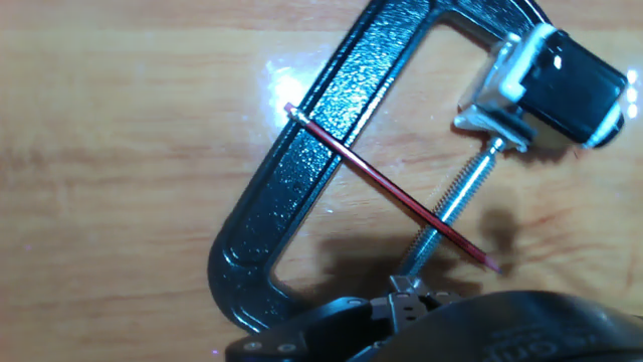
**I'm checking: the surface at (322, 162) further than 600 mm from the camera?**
no

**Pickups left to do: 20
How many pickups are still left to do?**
20 pickups

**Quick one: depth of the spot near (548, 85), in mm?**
239

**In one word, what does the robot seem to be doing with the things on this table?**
Grasping

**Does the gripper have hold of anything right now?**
It isn't clearly holding anything, though its jaws are near the lower end of the metal clamp.

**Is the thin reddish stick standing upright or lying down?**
It is lying down across the black metal frame.

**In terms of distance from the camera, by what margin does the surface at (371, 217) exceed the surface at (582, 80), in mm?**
87

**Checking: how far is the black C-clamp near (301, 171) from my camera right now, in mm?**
314

